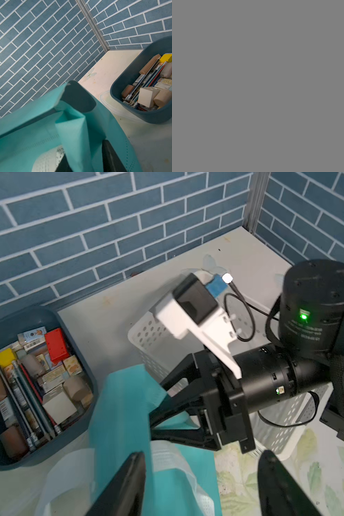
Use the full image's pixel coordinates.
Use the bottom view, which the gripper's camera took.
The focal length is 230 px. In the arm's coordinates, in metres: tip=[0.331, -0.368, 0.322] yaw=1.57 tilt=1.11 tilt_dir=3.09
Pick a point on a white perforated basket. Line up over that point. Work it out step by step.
White perforated basket: pixel (149, 329)
Spot straight below the gripper: (182, 494)
Offset right in the image: about -0.073 m
Offset up in the image: about 0.237 m
Image right, in the arm's axes = (cos(yaw), sin(yaw)) = (cos(1.57), sin(1.57)) = (0.001, 1.000)
Image up, in the arm's axes = (-sin(yaw), cos(yaw)) = (-1.000, 0.001)
Move = offset right * image right + offset up * image up = -0.073 * (0.001, 1.000) + 0.237 * (-1.000, 0.001) = (-0.237, -0.073) m
Target = tip + move = (0.331, -0.368) + (-0.237, -0.073) = (0.094, -0.441) m
Distance to move = sqrt((-0.237)^2 + (-0.073)^2) = 0.248 m
Lined up to begin with (within 0.02 m)? 0.248 >= 0.02, so no
